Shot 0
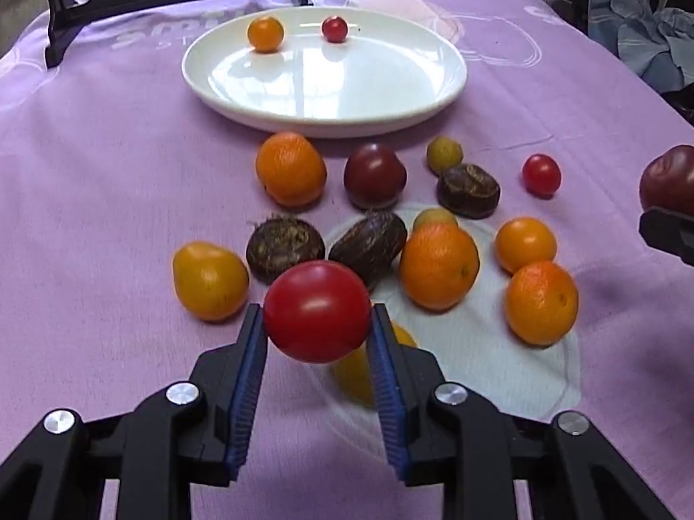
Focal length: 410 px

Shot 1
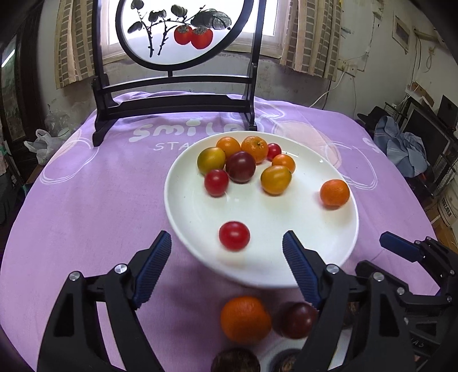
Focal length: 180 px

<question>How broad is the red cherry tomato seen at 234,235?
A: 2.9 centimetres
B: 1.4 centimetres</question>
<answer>A</answer>
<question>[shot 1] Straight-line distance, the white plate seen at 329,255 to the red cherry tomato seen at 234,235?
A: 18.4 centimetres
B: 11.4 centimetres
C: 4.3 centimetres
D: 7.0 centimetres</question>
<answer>B</answer>
